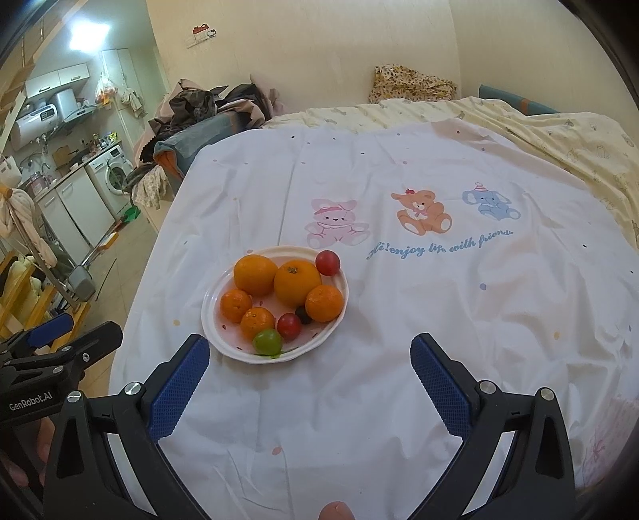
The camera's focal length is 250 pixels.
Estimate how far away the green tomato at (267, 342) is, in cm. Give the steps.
True span ≈ 3.3 cm
Edge pixels: (252, 342), (282, 342)
Span in pixels = 282 - 252 = 30 px
Depth = focal length × true span / span in pixels = 250 × 3.3 / 30 = 27.5 cm
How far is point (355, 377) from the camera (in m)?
0.232
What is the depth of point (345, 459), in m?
0.162
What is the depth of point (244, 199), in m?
0.531
